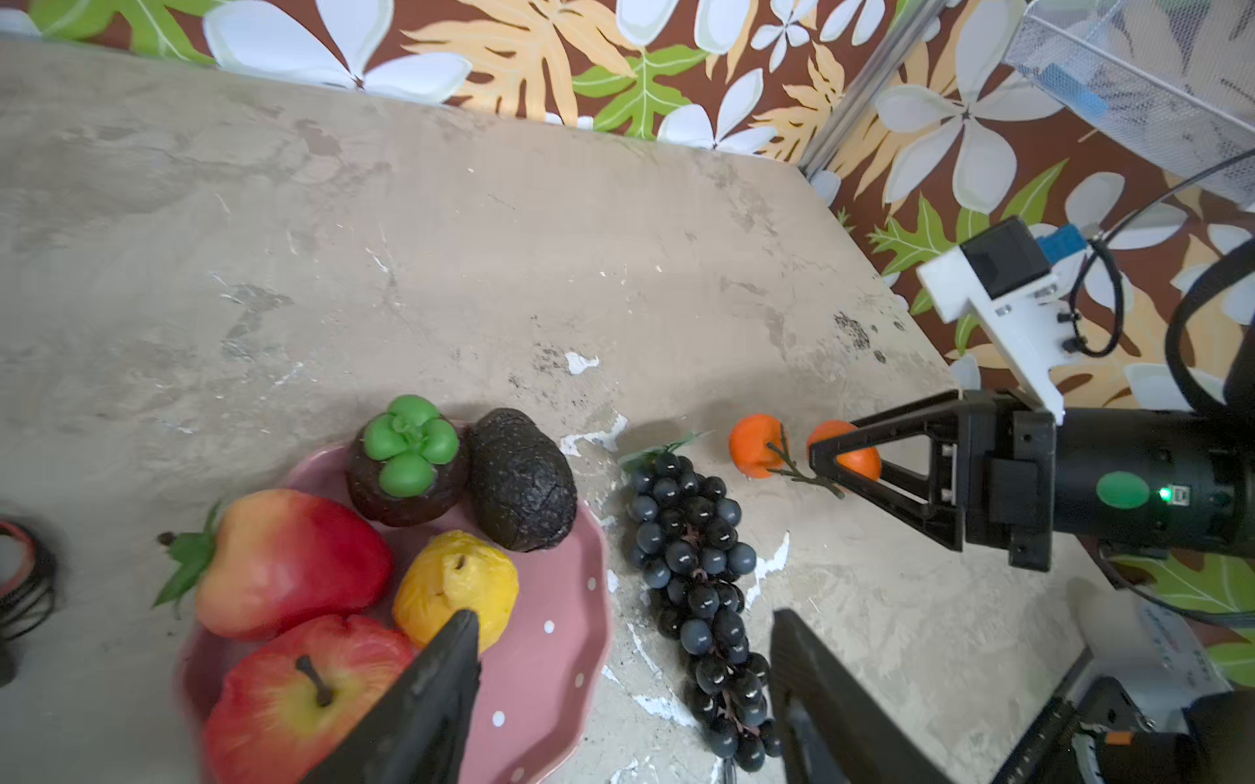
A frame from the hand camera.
Relative to the green-topped mangosteen located at (407, 455), is steering to the left a move toward or away from it? Return JSON. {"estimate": "toward"}
Which side edge of the image, right or left, would the stem located at (307, 671) reach if pushed sideways along the longest route out? Return JSON. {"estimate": "right"}
Should the camera swing right or left to bring the green-topped mangosteen located at (407, 455) toward the centre of the view? Return JSON. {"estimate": "left"}
